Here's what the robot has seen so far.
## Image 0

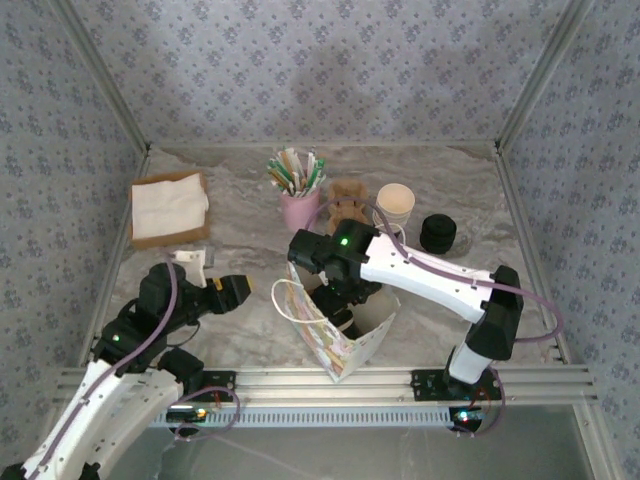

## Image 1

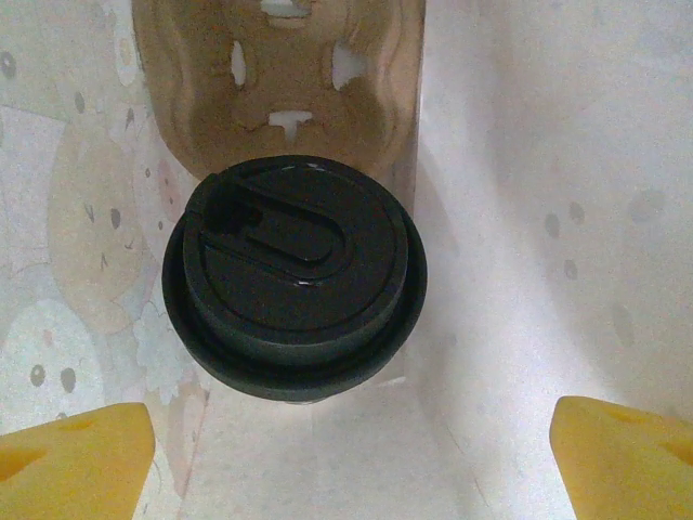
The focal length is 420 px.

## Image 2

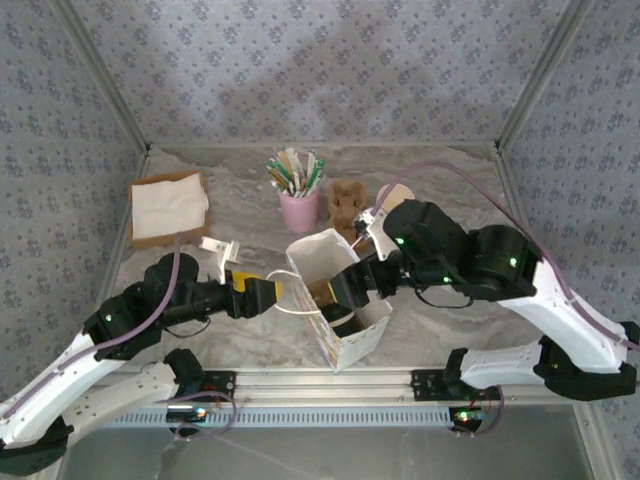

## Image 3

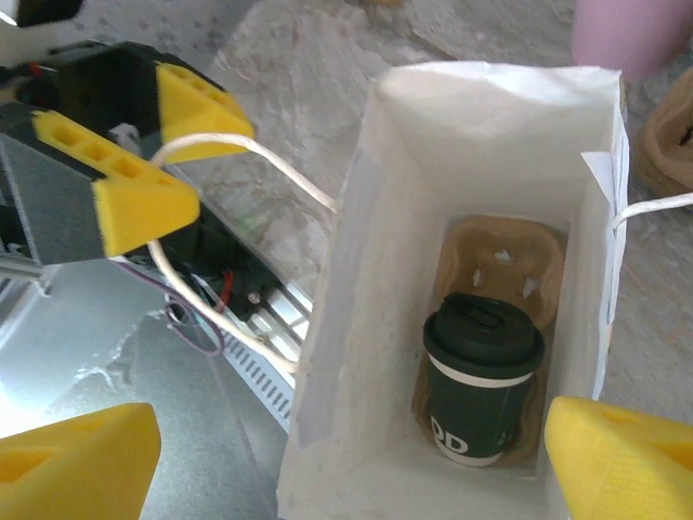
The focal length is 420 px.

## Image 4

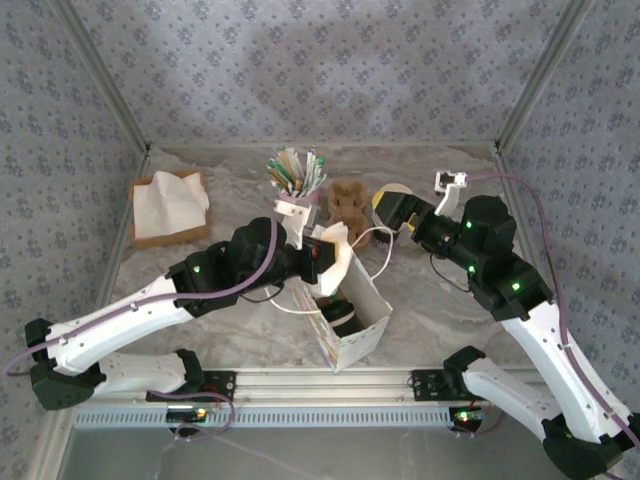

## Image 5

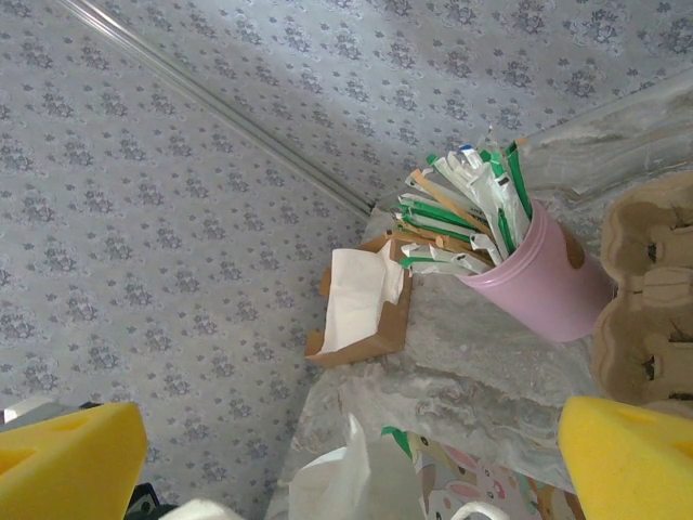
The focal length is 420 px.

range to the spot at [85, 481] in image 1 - 7 centimetres
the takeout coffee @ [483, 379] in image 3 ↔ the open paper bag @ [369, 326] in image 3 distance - 9 centimetres
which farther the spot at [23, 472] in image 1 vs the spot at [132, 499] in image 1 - the spot at [132, 499] in image 1
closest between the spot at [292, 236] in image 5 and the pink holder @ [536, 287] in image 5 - the pink holder @ [536, 287] in image 5
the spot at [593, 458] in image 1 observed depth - 8 centimetres
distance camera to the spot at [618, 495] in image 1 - 7 centimetres
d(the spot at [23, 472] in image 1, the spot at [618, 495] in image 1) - 10 centimetres
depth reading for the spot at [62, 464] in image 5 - 7 centimetres
